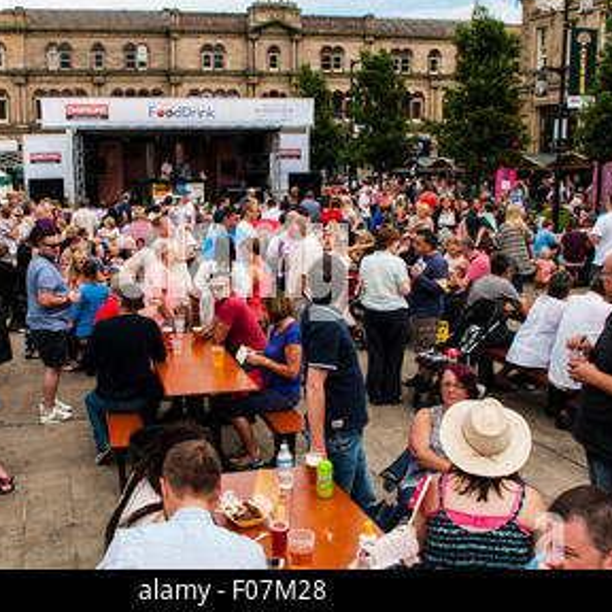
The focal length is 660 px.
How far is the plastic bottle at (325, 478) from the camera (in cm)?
347.3
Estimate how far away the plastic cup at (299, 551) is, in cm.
288.7
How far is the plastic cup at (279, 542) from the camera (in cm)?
298.8
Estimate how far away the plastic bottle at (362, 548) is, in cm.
283.8
